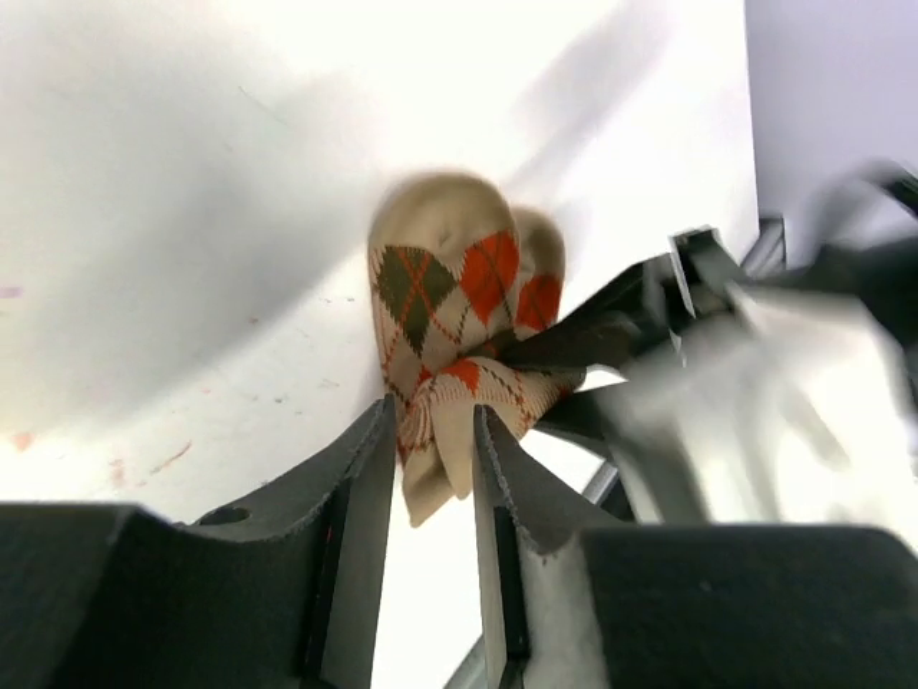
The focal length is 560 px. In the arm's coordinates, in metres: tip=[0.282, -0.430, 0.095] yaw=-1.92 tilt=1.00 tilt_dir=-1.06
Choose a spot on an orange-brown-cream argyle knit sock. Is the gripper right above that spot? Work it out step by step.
Orange-brown-cream argyle knit sock: at (466, 266)
Where the gripper would land: (288, 367)
Gap right in the picture: about 0.082 m
Gap up in the picture: about 0.034 m
Picture right, in the arm's axes = (cos(yaw), sin(yaw)) = (cos(-1.92), sin(-1.92)) = (-0.342, -0.940)
Picture up, in the arm's axes = (-sin(yaw), cos(yaw)) = (0.940, -0.342)
Move = gap right * picture right + gap up * picture up = 0.082 * (-0.342, -0.940) + 0.034 * (0.940, -0.342) = (0.004, -0.089) m
New position = tip + move = (0.282, -0.430) + (0.004, -0.089) = (0.286, -0.519) m
Distance to move = sqrt(0.004^2 + (-0.089)^2) = 0.089 m
Lined up (within 0.02 m)? 0.089 >= 0.02, so no
